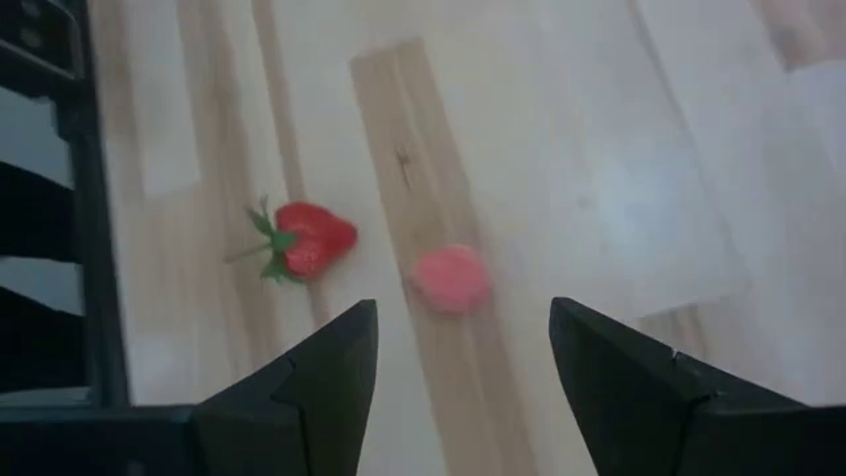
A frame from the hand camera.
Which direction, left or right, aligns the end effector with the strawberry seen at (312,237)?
Left
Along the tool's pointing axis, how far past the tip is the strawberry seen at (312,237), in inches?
About 2.6 in
